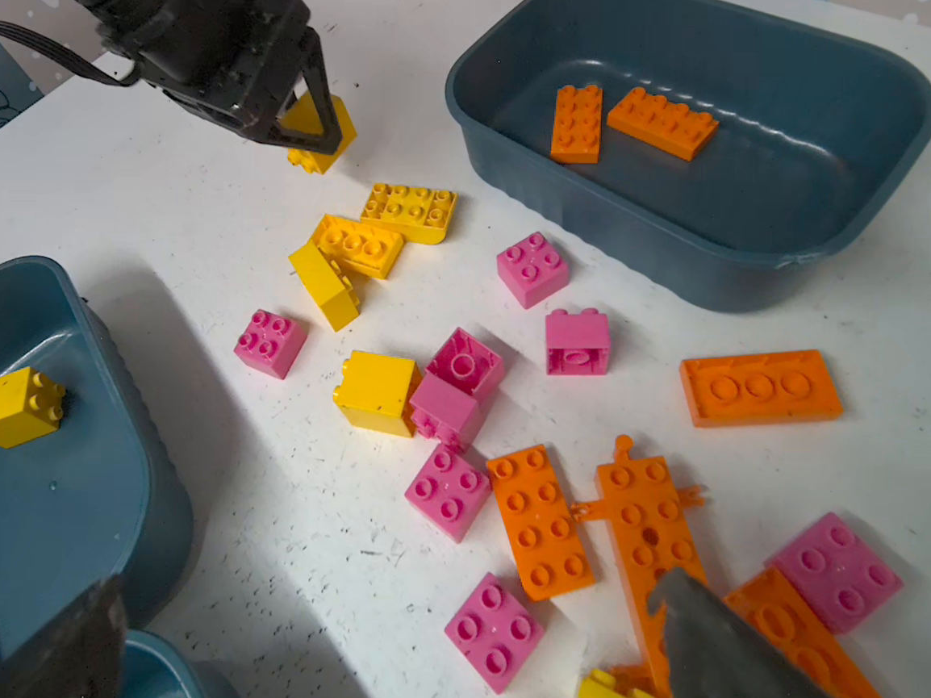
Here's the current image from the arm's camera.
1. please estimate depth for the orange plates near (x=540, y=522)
26 centimetres
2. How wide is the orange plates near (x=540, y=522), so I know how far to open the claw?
3 centimetres
